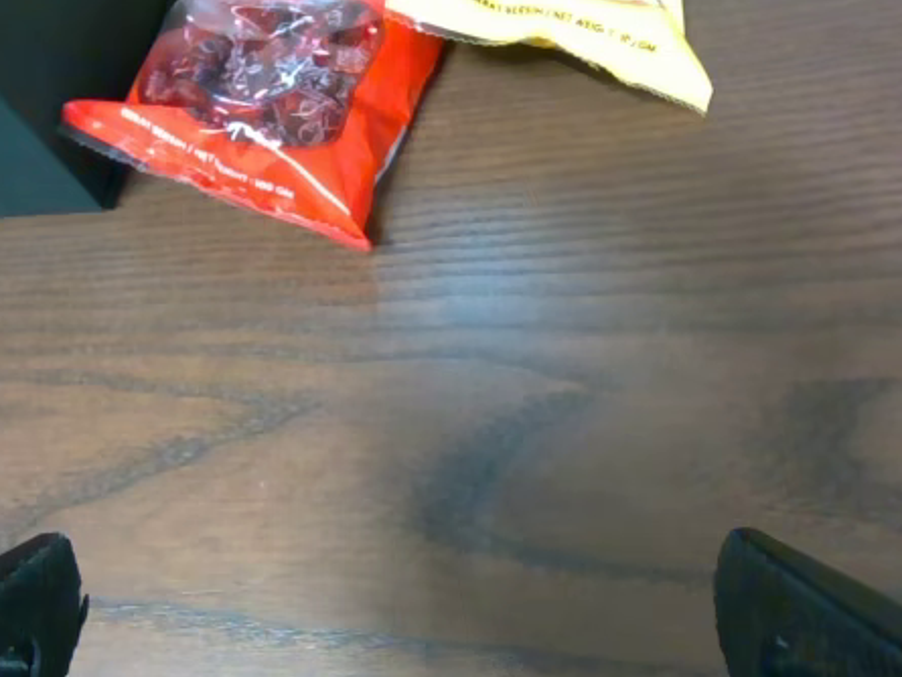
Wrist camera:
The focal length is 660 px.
Looking at this frame, should the TCP go left to align with the yellow bag at pixel (x=607, y=19)? Reply YES or NO. NO
How far to go forward till I'm level with the yellow bag at pixel (x=607, y=19)? I need it in centimeters. A rough figure will do. Number only. 16
Should the gripper go up or down in the onboard camera view so it's aimed squarely at the yellow bag at pixel (x=607, y=19)? up
